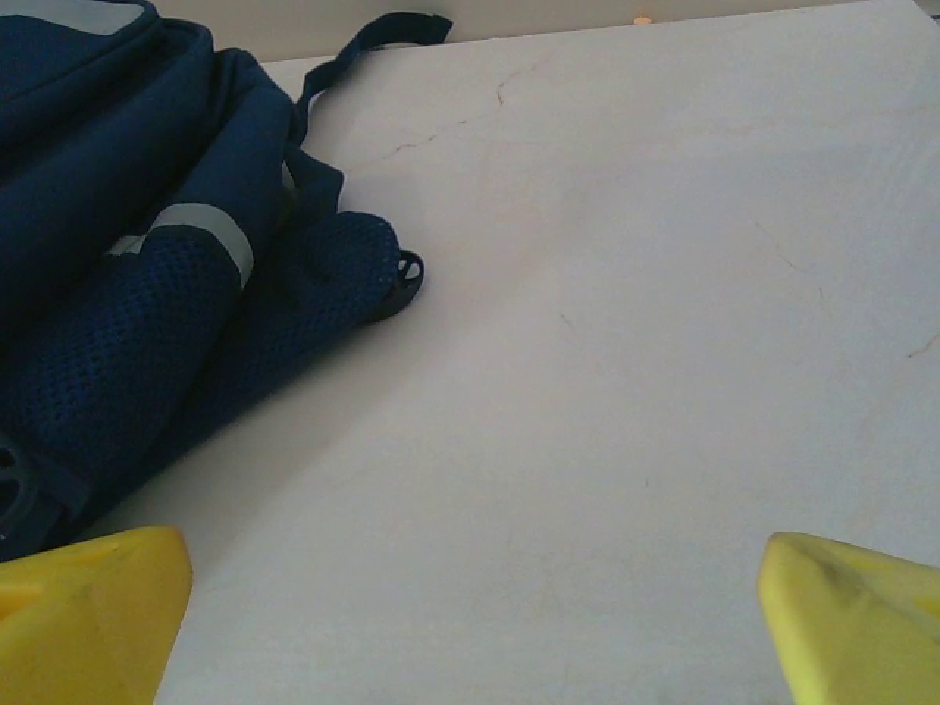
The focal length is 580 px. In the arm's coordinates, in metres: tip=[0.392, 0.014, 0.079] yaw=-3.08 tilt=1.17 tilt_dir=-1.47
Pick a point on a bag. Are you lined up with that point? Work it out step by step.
Bag: at (134, 294)
Going straight down, the gripper lands at: (499, 654)
Error right in the image ≈ -0.096 m
Error up in the image ≈ 0.080 m
Image right, in the arm's axes = (cos(yaw), sin(yaw)) = (cos(-3.08), sin(-3.08)) = (-0.998, -0.062)
Image up, in the arm's axes = (-sin(yaw), cos(yaw)) = (0.062, -0.998)
Move = error right × image right + error up × image up = -0.096 × (-0.998, -0.062) + 0.080 × (0.062, -0.998) = (0.101, -0.074) m
Goal = tip + move = (0.392, 0.014) + (0.101, -0.074) = (0.493, -0.060) m
Distance to move = √(0.101² + (-0.074)²) = 0.125 m
Lined up (within 0.02 m)? 0.125 ≥ 0.02, so no
